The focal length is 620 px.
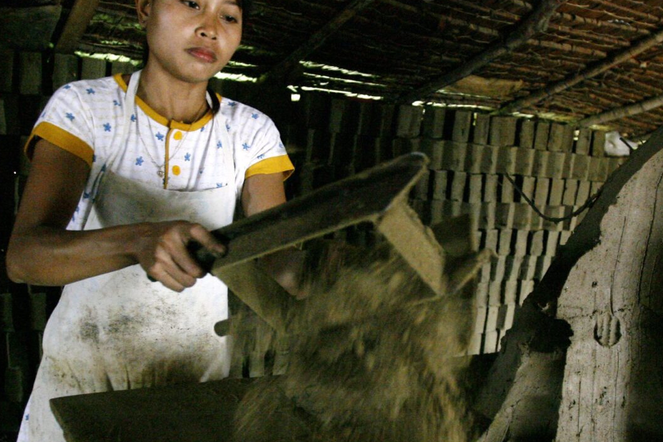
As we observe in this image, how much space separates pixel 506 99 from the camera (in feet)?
13.7

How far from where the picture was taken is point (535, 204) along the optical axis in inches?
173

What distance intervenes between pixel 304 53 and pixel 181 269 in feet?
7.02

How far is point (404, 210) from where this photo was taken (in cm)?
107

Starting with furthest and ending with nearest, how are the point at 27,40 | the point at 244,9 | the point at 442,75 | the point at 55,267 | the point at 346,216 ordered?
the point at 442,75
the point at 27,40
the point at 244,9
the point at 55,267
the point at 346,216

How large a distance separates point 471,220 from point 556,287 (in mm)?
401

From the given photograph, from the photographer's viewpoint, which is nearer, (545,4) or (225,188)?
(225,188)

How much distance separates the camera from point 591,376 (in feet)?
5.03

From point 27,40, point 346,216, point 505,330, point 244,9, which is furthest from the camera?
point 505,330

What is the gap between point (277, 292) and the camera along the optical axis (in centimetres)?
152

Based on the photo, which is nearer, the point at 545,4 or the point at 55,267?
the point at 55,267

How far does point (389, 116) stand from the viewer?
3.69 meters

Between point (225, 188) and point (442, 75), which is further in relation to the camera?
point (442, 75)

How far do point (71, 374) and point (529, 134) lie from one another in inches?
134

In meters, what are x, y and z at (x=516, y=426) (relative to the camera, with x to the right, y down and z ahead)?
(0.50, 0.56, 1.60)

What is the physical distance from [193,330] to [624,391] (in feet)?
4.18

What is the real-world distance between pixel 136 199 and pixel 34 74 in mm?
1386

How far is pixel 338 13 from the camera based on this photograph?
295cm

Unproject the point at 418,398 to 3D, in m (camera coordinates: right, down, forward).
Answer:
(0.19, 0.38, 1.29)

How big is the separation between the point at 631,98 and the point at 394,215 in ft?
12.2

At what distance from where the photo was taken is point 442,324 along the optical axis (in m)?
1.34

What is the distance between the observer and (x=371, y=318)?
136 cm

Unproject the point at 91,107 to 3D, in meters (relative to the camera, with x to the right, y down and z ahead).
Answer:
(-0.64, -0.30, 1.79)
